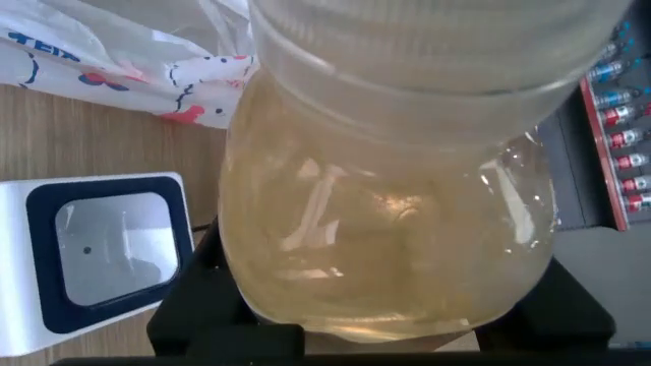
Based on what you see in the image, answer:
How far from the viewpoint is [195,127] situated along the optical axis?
1.211ft

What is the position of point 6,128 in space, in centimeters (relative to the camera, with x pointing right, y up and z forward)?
(-22.1, 3.5, 22.8)

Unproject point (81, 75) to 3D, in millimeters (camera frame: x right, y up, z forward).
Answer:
(-171, 73, 231)

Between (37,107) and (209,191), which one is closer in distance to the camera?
(37,107)

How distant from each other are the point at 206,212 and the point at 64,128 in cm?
14.8

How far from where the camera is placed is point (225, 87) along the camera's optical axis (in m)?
0.32

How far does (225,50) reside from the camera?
1.249ft

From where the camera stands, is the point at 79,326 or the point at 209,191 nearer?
the point at 79,326

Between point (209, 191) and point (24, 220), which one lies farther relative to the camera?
point (209, 191)

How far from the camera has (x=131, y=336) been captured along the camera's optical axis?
276 millimetres

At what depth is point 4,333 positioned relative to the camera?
173 mm

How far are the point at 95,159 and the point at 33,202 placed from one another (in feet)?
0.30

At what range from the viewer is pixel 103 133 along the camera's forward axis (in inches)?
11.05

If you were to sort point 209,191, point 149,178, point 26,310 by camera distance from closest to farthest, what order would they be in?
point 26,310 < point 149,178 < point 209,191

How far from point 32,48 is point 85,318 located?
17.1 cm

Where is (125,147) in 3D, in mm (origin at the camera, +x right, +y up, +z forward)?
(-180, 29, 296)

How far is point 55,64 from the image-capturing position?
21.6 cm

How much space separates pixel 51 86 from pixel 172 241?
138mm

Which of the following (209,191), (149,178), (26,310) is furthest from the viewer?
(209,191)

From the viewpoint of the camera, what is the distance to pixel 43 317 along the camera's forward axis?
18.6cm

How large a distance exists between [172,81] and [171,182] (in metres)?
0.08

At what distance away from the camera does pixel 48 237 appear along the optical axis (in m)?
0.19

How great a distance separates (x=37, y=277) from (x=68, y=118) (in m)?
0.13
